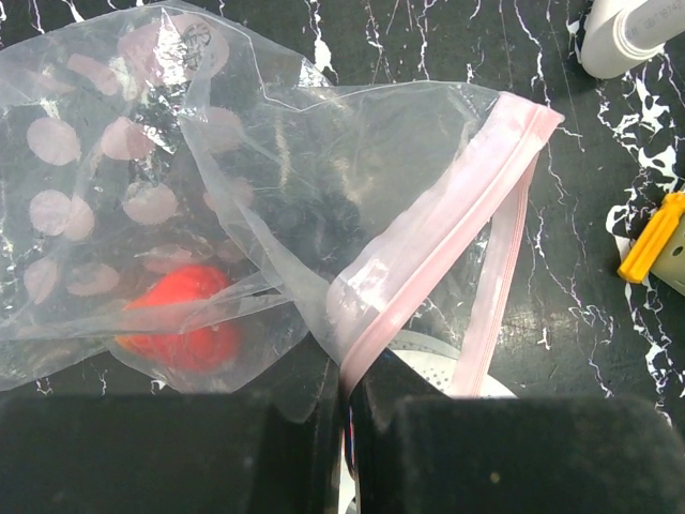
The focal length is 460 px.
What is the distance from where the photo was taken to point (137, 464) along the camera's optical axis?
3.1 centimetres

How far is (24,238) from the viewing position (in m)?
0.295

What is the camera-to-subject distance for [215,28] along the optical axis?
0.979 feet

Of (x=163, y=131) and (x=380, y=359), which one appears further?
(x=163, y=131)

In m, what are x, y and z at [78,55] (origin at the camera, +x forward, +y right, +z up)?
(0.297, -0.168, 0.129)

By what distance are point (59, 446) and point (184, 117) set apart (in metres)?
0.295

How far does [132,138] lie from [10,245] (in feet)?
0.340

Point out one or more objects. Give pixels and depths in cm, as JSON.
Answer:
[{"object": "yellow-handled screwdriver", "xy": [661, 230], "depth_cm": 30.3}, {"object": "zipper", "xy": [442, 215], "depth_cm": 10.6}, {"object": "zip-top bag", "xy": [174, 193], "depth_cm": 29.3}]

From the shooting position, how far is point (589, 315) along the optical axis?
0.319 metres

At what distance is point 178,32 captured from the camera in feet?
0.977

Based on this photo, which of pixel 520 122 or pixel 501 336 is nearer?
pixel 520 122

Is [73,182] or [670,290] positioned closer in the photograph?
[73,182]

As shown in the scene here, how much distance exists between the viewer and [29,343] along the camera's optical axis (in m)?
0.300

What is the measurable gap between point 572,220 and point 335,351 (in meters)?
0.272

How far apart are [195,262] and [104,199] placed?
0.069m

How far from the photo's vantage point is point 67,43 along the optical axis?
29.7cm

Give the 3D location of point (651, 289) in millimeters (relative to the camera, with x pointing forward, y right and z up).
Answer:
(319, 219, -23)

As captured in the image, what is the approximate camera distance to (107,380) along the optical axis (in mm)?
311
